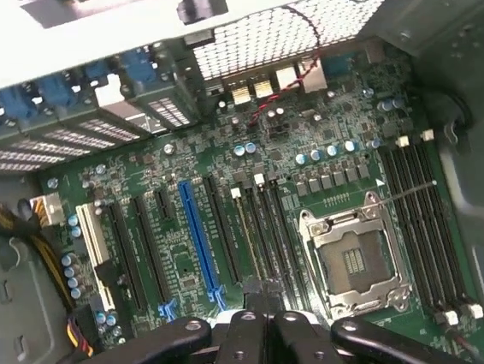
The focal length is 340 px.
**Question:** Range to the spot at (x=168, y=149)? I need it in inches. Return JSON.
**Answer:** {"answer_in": 10.8}

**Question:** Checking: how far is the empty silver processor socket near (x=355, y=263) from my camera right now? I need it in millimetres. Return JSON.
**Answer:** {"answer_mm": 276}

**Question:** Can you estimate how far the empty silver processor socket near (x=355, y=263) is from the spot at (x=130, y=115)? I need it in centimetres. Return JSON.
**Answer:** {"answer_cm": 20.7}

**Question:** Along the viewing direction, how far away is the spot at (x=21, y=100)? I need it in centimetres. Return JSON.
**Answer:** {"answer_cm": 15.4}

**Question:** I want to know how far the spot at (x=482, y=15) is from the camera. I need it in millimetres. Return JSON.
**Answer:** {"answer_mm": 172}

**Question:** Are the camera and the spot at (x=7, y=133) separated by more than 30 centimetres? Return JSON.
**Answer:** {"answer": false}

